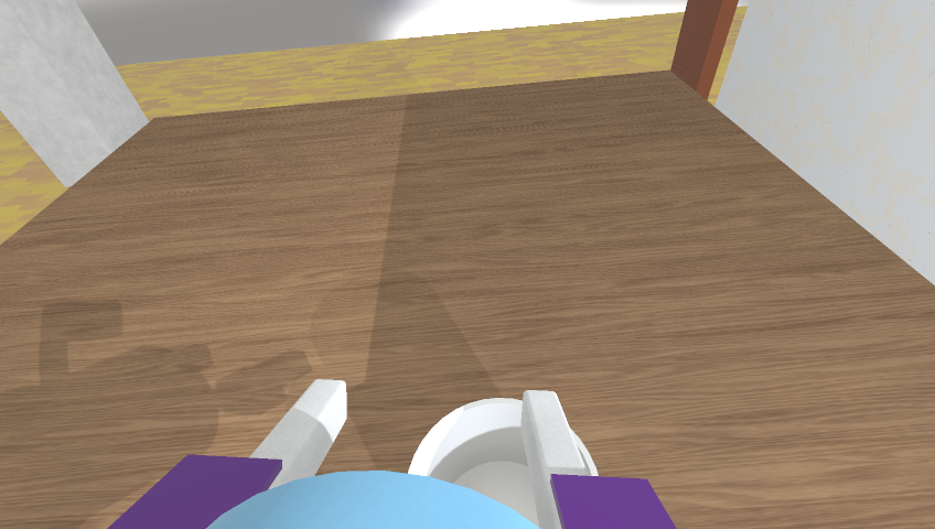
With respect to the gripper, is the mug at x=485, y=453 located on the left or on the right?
Right
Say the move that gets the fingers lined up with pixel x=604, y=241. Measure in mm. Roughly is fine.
Right: 144 mm, then up: 17 mm
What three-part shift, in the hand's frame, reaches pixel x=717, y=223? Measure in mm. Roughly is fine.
Right: 262 mm, then up: 35 mm, then forward: 310 mm
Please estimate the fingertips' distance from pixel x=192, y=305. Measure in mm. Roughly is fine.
362 mm
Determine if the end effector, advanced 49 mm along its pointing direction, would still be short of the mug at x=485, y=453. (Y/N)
Y
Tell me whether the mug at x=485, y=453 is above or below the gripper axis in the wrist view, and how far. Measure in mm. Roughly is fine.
Down: 91 mm
